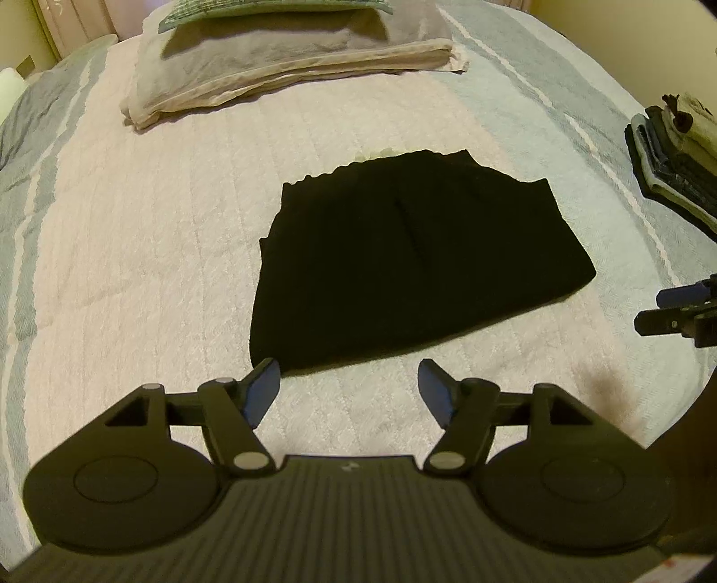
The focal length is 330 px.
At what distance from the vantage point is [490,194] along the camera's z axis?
446 mm

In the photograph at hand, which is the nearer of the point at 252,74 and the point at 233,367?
the point at 233,367

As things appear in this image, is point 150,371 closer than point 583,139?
Yes

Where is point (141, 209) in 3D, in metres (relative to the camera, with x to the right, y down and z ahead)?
(-0.358, -0.145, 0.458)

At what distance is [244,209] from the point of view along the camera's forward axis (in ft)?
1.488

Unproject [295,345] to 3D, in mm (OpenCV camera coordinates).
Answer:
(-67, 53, 357)

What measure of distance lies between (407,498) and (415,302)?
1.091 feet

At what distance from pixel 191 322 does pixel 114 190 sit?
34.8 cm

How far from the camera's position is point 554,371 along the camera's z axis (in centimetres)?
35.2

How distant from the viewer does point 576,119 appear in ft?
1.913

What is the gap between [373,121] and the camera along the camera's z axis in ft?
1.776

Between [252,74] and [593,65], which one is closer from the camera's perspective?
[252,74]

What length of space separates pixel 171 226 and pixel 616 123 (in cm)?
103.5

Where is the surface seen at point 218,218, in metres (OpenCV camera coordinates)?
(-0.201, -0.113, 0.447)

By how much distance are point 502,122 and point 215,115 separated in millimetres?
576

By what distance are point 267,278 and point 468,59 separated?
28.34 inches

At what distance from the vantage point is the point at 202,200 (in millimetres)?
462

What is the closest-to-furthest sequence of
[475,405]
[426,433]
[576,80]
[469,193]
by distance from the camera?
[475,405], [426,433], [469,193], [576,80]

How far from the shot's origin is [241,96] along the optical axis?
0.570m

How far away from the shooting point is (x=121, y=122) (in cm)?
55.8

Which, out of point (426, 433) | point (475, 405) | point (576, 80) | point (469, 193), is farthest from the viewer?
point (576, 80)

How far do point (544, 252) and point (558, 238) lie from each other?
4.0 cm

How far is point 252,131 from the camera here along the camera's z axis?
1.742ft
